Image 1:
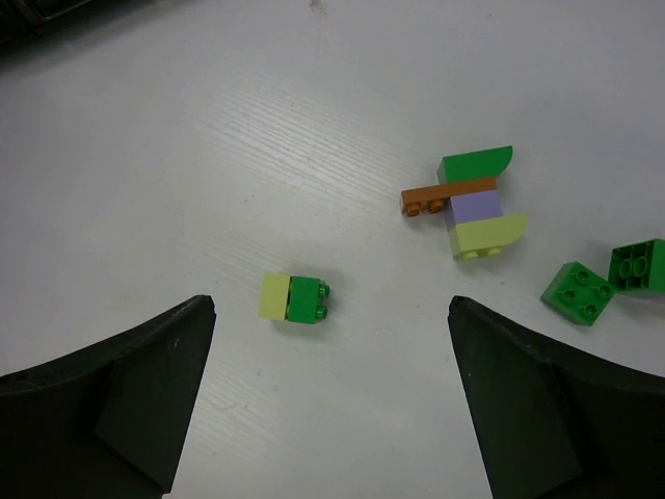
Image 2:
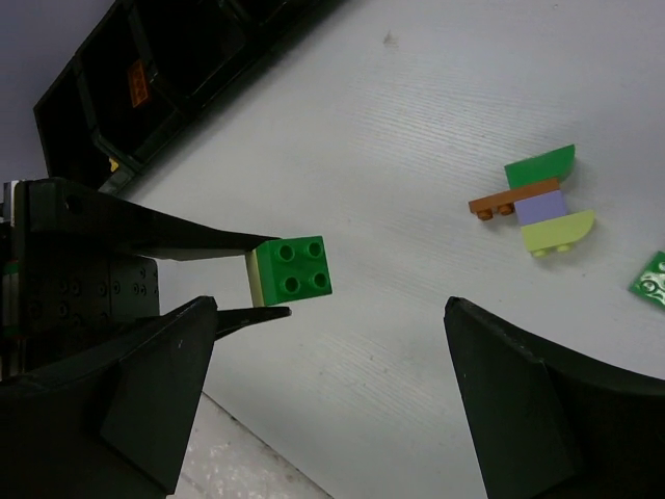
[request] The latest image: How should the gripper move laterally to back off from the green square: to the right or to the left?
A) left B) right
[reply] A)
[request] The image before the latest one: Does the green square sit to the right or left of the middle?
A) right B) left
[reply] A)
